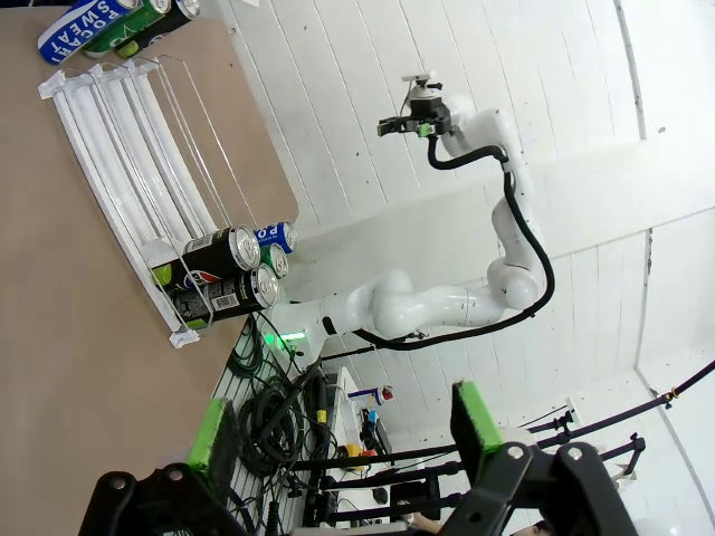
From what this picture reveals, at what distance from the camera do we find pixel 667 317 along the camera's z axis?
221.5 centimetres

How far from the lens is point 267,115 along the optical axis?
6.214 feet

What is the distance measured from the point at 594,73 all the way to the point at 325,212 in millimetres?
1622

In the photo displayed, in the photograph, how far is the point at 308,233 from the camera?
2152 millimetres

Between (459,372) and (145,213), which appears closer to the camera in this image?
(145,213)

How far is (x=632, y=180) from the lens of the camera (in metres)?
1.795

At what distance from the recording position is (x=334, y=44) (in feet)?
5.625

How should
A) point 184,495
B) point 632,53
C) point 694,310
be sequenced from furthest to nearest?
point 694,310
point 632,53
point 184,495

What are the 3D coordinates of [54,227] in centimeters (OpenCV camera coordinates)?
(-31.2, -4.6, 33.6)

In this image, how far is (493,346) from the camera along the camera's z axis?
7.898 ft

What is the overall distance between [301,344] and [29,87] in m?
0.902

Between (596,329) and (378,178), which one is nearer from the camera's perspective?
(378,178)

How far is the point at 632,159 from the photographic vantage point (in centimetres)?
175.3

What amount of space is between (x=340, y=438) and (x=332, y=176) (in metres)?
1.305

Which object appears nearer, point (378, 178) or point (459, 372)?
point (378, 178)

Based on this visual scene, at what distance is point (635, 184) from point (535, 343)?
45.60 inches

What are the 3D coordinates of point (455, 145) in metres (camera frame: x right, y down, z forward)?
(0.242, -0.302, 0.921)

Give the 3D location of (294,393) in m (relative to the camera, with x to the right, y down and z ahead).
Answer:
(-0.160, 0.324, 1.026)

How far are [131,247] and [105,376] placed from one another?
0.162 m

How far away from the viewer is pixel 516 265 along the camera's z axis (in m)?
0.945

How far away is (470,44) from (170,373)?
6.190 feet

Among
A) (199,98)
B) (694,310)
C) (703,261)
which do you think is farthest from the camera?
(694,310)

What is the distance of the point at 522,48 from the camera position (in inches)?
64.78
